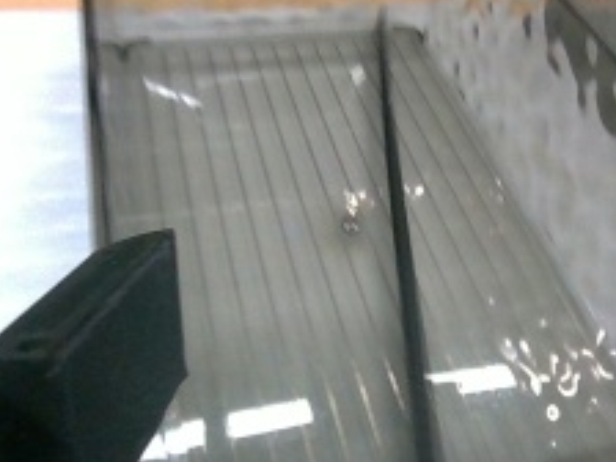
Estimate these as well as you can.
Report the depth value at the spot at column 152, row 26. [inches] 11.2
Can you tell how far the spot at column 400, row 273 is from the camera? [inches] 8.4
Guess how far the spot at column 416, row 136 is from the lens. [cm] 25.9
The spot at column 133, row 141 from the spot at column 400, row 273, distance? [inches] 4.7
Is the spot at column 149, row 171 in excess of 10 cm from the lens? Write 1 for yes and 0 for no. 1
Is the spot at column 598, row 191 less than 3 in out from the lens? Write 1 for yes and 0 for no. 0
